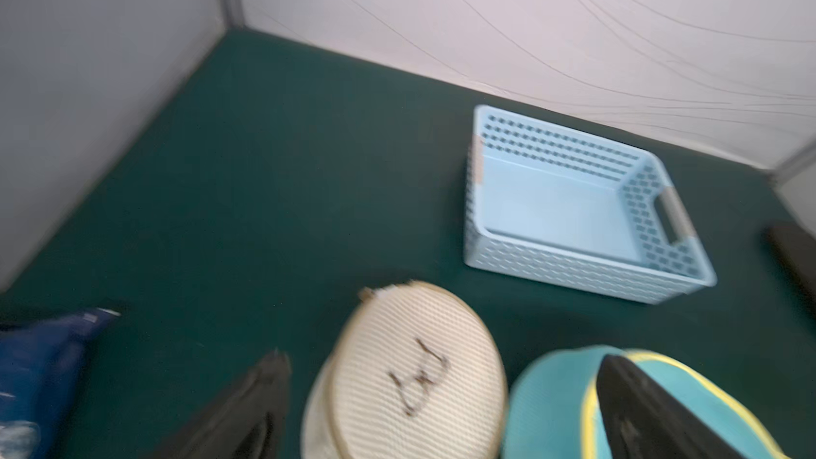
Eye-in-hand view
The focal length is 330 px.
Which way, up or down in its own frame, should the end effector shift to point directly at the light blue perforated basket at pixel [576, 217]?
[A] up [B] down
[B] down

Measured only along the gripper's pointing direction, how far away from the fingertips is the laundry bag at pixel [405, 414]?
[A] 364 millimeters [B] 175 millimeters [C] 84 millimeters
[C] 84 millimeters

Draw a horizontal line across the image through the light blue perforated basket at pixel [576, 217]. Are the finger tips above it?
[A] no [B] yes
[A] no

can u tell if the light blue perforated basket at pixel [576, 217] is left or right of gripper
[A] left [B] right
[B] right

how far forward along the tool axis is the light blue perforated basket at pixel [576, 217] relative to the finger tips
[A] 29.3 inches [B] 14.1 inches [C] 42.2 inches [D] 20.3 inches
[B] 14.1 inches

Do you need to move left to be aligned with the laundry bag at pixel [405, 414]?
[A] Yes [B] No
[A] Yes

